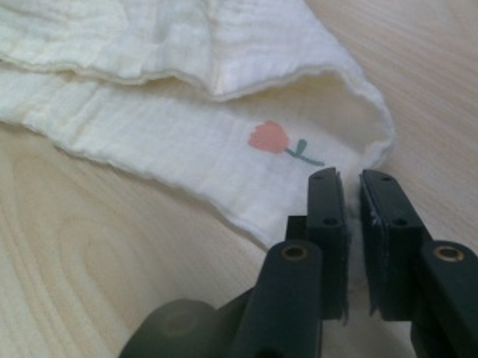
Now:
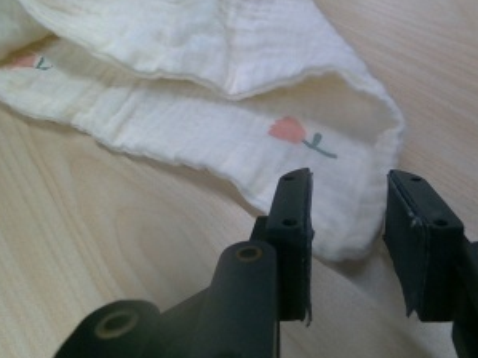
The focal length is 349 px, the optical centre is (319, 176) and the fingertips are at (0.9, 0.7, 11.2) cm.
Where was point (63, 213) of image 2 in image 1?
[0, 220]
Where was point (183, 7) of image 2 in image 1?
out of view
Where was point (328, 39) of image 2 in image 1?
[322, 36]
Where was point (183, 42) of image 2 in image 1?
[164, 36]
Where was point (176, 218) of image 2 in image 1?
[129, 232]
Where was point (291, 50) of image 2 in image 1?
[281, 47]
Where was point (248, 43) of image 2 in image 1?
[233, 39]
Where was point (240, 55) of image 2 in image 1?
[225, 51]
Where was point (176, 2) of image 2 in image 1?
out of view
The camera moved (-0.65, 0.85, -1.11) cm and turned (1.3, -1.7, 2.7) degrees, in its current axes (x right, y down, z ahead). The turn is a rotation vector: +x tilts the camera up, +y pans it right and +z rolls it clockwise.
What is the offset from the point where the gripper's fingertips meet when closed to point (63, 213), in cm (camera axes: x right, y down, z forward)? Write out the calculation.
In image 1: (0, 220)
Lens distortion: small
With the camera's turn undone = (0, 220) rotated by (-1.3, 1.7, -2.7) degrees = (20, 241)
Disparity in x = 20 - 63 = -43 px
Pixels from centre = 20 - 319 = -299 px
Depth = (focal length · move right - pixels from centre · move ahead) / disparity = (349 · (-0.65) - (-299) · (-1.11)) / (-43) = (-226.85 - 331.89) / (-43) = -558.74 / (-43) = 13.0 cm
Right of the camera ≈ -9.7 cm
Down from the camera ≈ 1.4 cm
From the fingertips = (right, down, depth) - fingertips = (-9.7, 1.4, 13.0) - (0.9, 0.7, 11.2) = (-10.6, 0.7, 1.8) cm
Between the fingers? no
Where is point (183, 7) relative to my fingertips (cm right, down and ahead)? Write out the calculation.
In image 1: out of view, so can't triangulate
Depth by eye ≈ 15.6 cm
Right of the camera = (x - centre x) · depth / focal length = (183 - 319) · 15.6 / 349 = -6.1 cm
Down from the camera = (y - centre y) · depth / focal length = (7 - 176) · 15.6 / 349 = -7.6 cm
From the fingertips = (right, down, depth) - fingertips = (-6.1, -7.6, 15.6) - (0.9, 0.7, 11.2) = (-7.0, -8.3, 4.4) cm
Between the fingers? no
